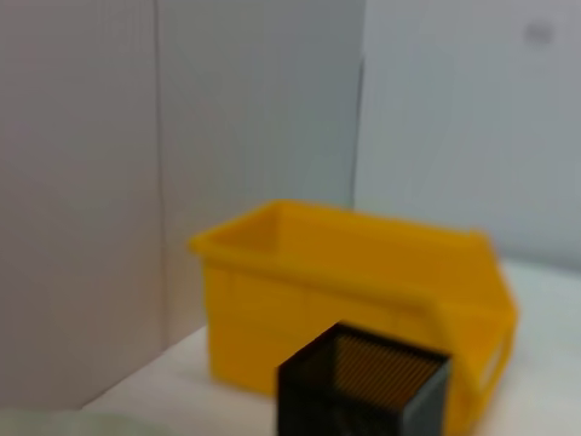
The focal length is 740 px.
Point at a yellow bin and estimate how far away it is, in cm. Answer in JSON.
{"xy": [294, 268], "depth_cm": 49.4}
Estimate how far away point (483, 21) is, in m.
0.819
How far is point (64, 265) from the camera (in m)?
0.487
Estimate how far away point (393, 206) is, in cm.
93.0
